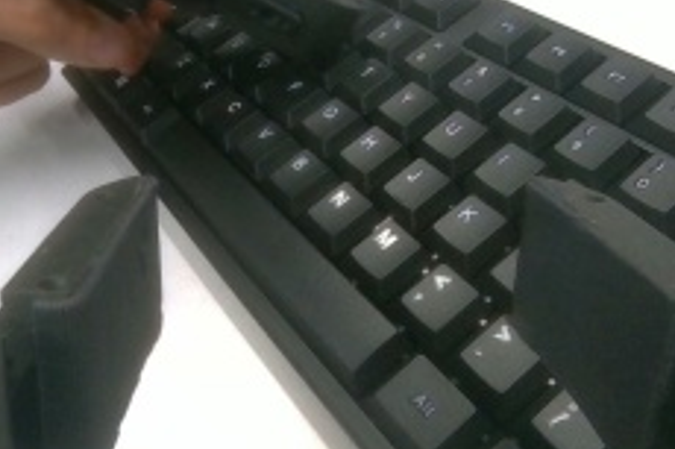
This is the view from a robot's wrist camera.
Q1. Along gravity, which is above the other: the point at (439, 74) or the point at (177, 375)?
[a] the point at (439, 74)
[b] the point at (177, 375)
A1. [a] the point at (439, 74)

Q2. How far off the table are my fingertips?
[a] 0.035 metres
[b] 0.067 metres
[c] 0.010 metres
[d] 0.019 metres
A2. [b] 0.067 metres

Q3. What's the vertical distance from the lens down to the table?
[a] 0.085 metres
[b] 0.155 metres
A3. [b] 0.155 metres

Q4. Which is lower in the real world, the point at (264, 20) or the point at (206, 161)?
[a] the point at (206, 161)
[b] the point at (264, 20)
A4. [a] the point at (206, 161)

